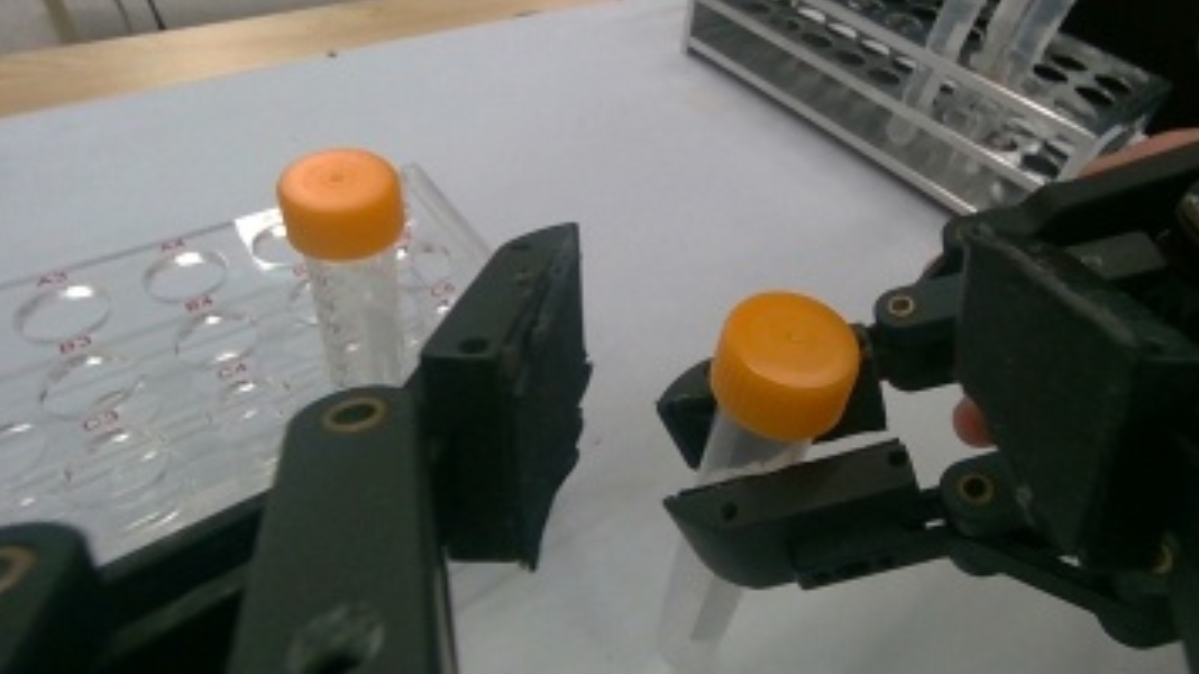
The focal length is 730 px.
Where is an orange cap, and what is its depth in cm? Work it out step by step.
Position in the image: (789, 355)
Endpoints: (762, 436), (808, 298)
Span in the image = √((808 − 762)² + (436 − 298)²) = 145 px
Physical span ≈ 2.3 cm
Depth = focal length × physical span / span in the image = 730 × 2.3 / 145 = 11.6 cm
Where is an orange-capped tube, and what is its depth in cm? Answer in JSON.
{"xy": [338, 190], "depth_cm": 13.1}
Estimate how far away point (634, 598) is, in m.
0.206
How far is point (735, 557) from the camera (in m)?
0.117
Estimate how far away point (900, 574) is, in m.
0.226
